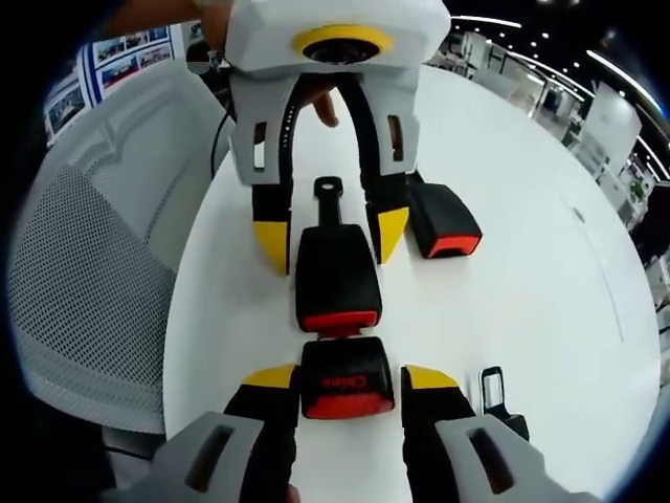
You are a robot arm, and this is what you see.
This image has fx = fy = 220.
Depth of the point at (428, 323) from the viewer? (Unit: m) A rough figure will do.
I'd say 0.15 m.
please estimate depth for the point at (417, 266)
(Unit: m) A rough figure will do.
Roughly 0.18 m.
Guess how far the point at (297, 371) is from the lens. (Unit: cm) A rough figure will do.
Depth: 10 cm.
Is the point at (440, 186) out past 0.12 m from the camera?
yep
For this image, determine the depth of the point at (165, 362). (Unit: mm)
Somewhere near 124 mm.
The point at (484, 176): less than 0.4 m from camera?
yep
